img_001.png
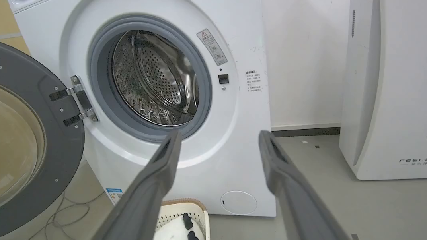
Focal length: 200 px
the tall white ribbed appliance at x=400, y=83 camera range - 49.2 centimeters
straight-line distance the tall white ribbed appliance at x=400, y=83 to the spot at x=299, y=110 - 45.6 centimeters
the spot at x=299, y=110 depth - 93.9 centimeters
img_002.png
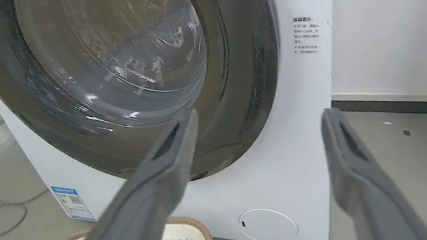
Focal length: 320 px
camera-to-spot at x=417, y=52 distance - 77.8 centimeters
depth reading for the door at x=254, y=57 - 35.3 centimeters
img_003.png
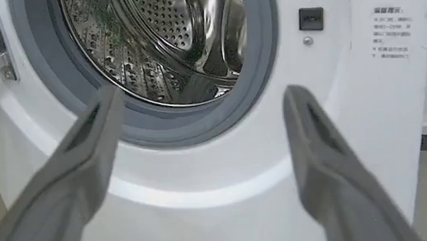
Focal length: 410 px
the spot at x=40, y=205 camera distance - 7.5 centimeters
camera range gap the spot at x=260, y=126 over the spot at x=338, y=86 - 6.4 centimeters
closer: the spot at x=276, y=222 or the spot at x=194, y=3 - the spot at x=276, y=222
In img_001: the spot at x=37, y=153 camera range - 45.9 centimeters
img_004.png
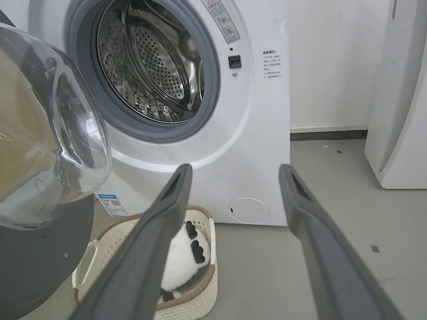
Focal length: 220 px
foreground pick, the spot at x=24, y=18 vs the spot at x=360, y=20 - the spot at x=24, y=18
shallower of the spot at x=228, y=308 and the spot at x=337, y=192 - the spot at x=228, y=308
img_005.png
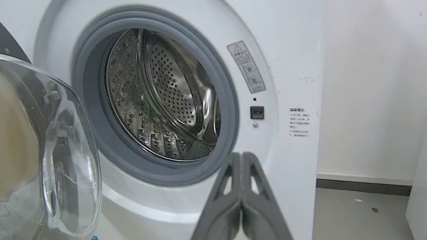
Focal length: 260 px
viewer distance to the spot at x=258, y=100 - 41.6 centimeters
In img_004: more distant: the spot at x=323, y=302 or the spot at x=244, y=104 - the spot at x=244, y=104
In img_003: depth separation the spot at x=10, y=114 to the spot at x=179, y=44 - 29.1 centimeters
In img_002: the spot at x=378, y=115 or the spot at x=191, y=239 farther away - the spot at x=378, y=115
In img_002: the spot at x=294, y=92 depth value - 40.6 centimeters
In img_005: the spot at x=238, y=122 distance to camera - 44.4 centimeters
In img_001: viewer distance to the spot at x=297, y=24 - 78.5 centimeters
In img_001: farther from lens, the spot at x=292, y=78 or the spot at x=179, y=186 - the spot at x=292, y=78
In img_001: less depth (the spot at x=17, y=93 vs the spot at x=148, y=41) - the spot at x=17, y=93
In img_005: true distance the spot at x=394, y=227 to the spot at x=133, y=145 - 80.0 centimeters
